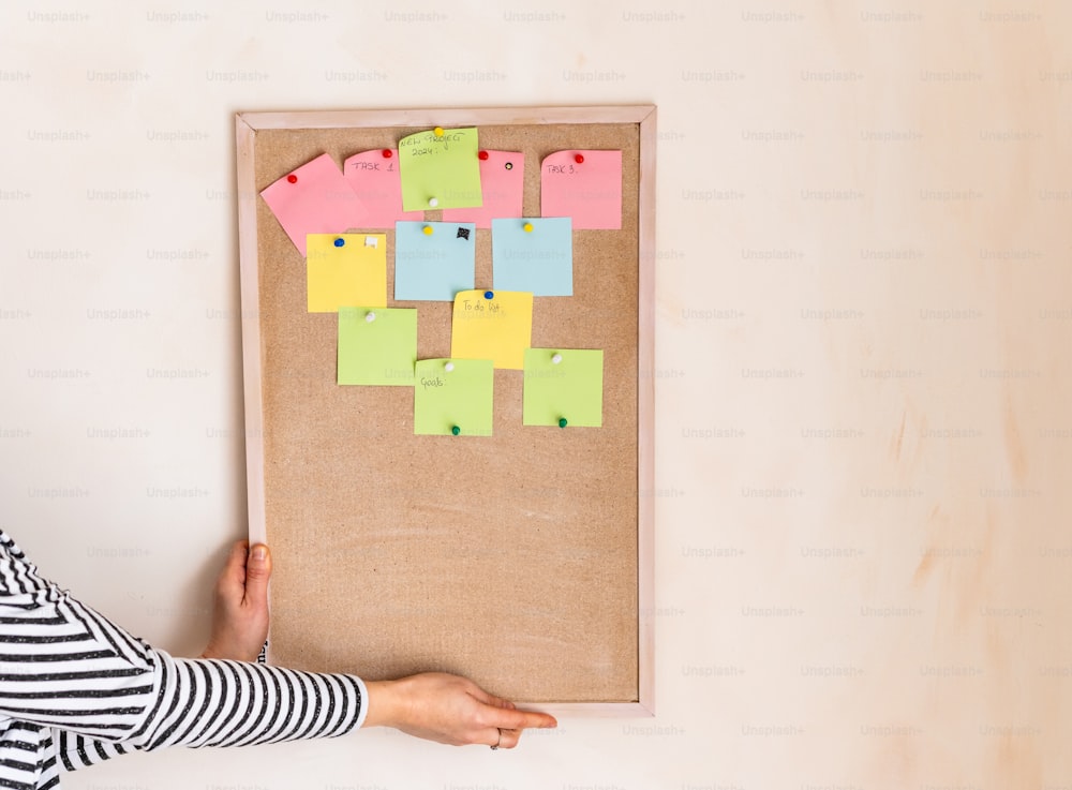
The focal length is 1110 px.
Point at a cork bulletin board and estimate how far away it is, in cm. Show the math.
Location: (459, 504)
Edges: (399, 109), (497, 692)
Size in pixels = sqrt((497 - 399)**2 + (692 - 109)**2) = 591 px
Actual size ~ 58.2 cm
Distance from the camera = focal length * actual size / size in pixels = 1110 * 58.2 / 591 = 109.3 cm
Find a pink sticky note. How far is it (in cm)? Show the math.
Location: (313, 202)
Edges: (265, 202), (359, 200)
Size in pixels = sqrt((359 - 265)**2 + (202 - 200)**2) = 94 px
Actual size ~ 9.1 cm
Distance from the camera = focal length * actual size / size in pixels = 1110 * 9.1 / 94 = 107.5 cm
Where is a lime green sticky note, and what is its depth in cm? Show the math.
Location: (440, 169)
Edges: (402, 199), (476, 142)
Size in pixels = sqrt((476 - 402)**2 + (199 - 142)**2) = 93 px
Actual size ~ 9.1 cm
Distance from the camera = focal length * actual size / size in pixels = 1110 * 9.1 / 93 = 108.6 cm
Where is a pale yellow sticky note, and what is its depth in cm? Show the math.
Location: (492, 327)
Edges: (451, 325), (532, 329)
Size in pixels = sqrt((532 - 451)**2 + (329 - 325)**2) = 81 px
Actual size ~ 7.8 cm
Distance from the camera = focal length * actual size / size in pixels = 1110 * 7.8 / 81 = 106.9 cm
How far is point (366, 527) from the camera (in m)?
1.09
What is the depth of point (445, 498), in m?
1.09
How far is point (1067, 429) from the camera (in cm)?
109.4
